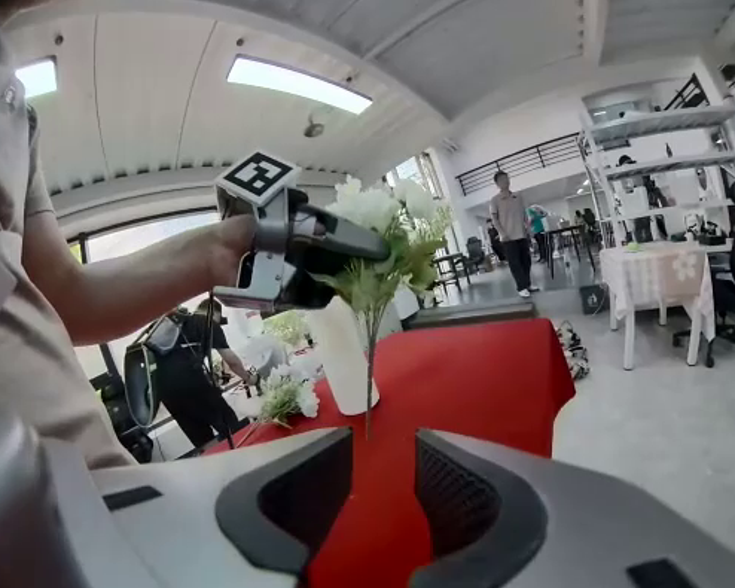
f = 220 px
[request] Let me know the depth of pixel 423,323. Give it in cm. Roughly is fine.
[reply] about 323 cm
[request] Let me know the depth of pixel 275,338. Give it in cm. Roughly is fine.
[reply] about 225 cm
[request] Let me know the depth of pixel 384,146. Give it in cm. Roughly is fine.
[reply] about 320 cm
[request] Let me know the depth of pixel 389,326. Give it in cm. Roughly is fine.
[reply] about 328 cm
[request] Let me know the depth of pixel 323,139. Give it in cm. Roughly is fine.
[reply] about 264 cm
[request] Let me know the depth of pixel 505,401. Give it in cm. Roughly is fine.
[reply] about 29 cm
